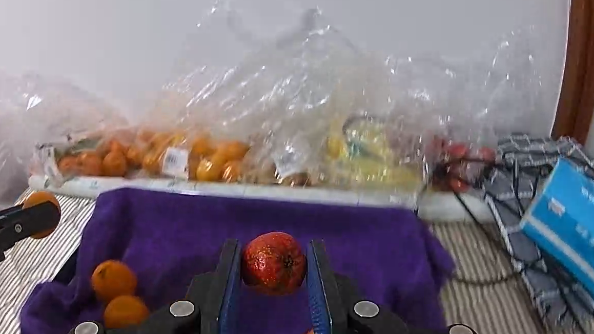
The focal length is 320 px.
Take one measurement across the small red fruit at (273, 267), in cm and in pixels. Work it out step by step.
Physical size ≈ 2.3 cm
Edge pixels: (273, 232), (273, 294)
Apparent size = 294 − 232 = 62 px
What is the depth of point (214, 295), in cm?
8.4
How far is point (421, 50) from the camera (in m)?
0.395
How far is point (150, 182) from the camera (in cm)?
37.8
